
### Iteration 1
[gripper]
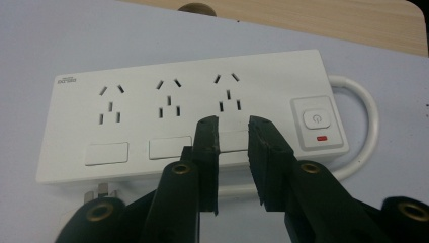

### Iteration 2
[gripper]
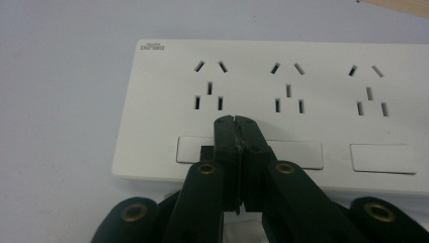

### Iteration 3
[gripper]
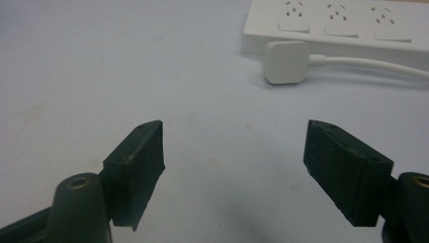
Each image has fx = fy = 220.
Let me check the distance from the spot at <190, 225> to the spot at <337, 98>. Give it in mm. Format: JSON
{"result_mm": 162}

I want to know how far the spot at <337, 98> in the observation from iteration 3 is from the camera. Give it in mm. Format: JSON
{"result_mm": 195}

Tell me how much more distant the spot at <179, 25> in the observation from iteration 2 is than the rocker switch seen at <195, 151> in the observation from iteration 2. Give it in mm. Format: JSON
{"result_mm": 60}

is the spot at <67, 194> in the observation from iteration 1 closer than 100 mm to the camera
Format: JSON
{"result": false}

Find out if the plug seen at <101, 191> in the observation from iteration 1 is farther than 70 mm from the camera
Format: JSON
{"result": true}

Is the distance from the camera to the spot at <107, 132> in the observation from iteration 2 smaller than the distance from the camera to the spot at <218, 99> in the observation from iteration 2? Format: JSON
{"result": false}

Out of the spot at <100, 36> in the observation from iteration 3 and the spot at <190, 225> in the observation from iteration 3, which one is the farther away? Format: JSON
{"result": "spot at <100, 36> in the observation from iteration 3"}

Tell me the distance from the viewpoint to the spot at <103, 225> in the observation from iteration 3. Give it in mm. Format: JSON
{"result_mm": 52}

